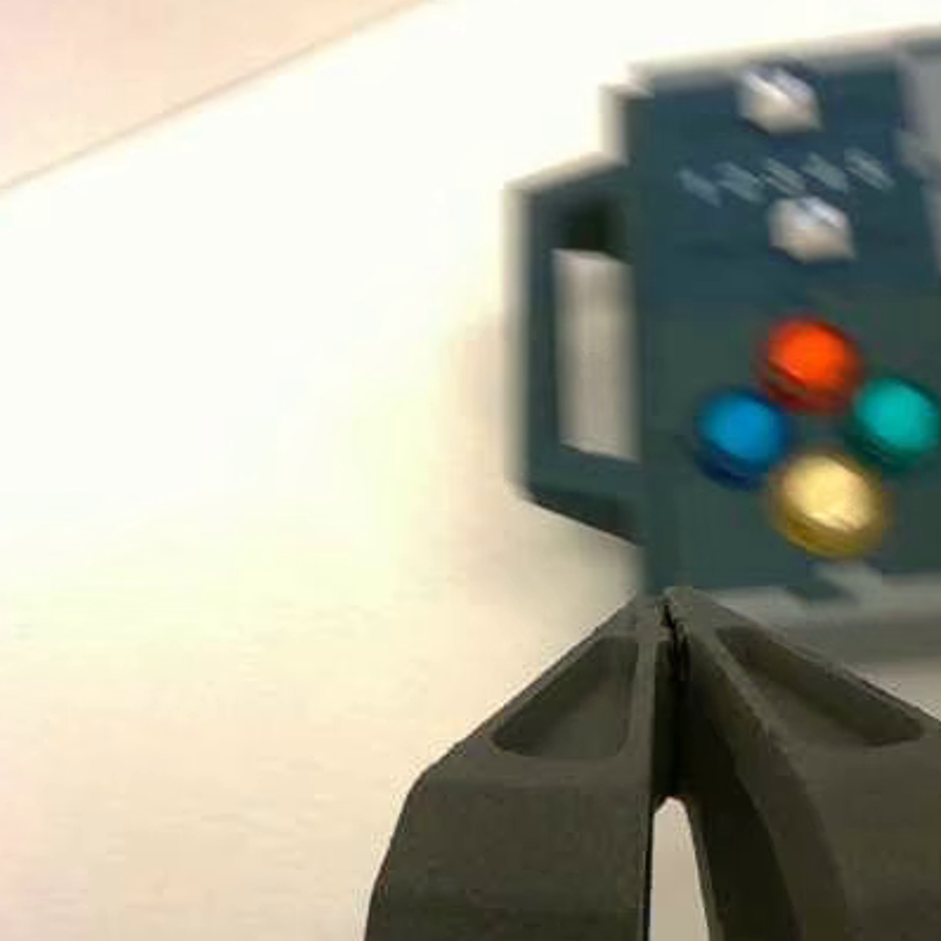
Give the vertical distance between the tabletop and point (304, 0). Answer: roughly 2.7 centimeters
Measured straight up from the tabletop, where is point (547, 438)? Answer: roughly 8.5 centimeters
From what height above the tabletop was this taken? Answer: roughly 38.4 centimeters
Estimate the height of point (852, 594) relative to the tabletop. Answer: roughly 8.5 centimeters
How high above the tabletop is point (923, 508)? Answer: roughly 8.5 centimeters
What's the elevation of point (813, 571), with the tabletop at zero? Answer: roughly 8.5 centimeters
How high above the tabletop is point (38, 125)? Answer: roughly 2.5 centimeters
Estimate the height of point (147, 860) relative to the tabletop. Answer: roughly 0.0 centimeters
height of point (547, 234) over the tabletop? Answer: roughly 8.3 centimeters
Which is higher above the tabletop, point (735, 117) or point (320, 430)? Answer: point (735, 117)
